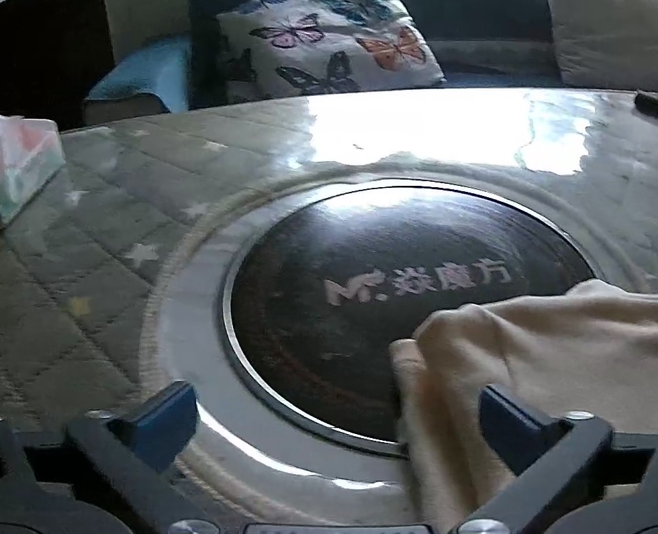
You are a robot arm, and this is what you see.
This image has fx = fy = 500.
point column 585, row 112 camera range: 52.0 centimetres
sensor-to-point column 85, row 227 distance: 36.5 centimetres
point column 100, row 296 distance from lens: 29.8 centimetres
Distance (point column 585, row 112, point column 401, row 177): 29.4 centimetres
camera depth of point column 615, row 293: 23.6 centimetres
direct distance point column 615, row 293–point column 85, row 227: 37.2 centimetres
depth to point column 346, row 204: 37.3 centimetres
